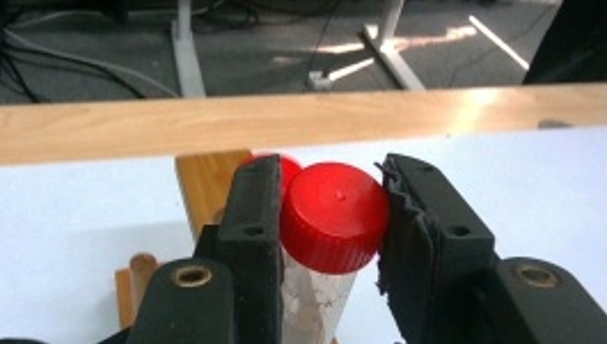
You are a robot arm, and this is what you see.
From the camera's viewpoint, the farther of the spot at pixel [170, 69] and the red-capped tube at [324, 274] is the spot at pixel [170, 69].
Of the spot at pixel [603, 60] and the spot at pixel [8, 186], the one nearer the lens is the spot at pixel [8, 186].
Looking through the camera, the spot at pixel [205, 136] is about 394 mm away.
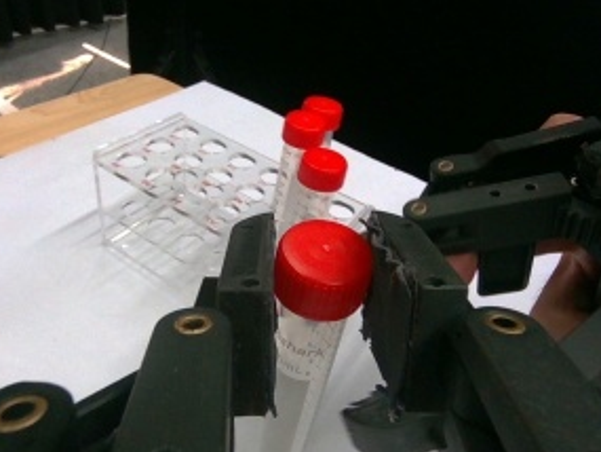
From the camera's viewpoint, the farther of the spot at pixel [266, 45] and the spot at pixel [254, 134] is the spot at pixel [266, 45].
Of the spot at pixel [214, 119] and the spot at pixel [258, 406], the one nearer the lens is the spot at pixel [258, 406].
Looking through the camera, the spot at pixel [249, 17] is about 1199 mm away.
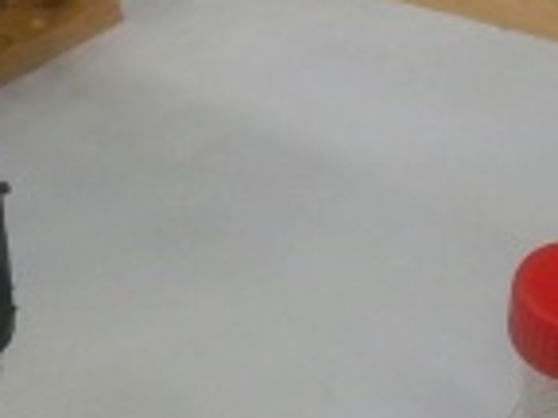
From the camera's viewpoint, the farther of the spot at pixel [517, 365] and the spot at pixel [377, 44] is the spot at pixel [377, 44].
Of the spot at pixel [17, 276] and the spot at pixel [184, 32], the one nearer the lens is the spot at pixel [17, 276].
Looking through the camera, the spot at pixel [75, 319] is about 315 mm away.
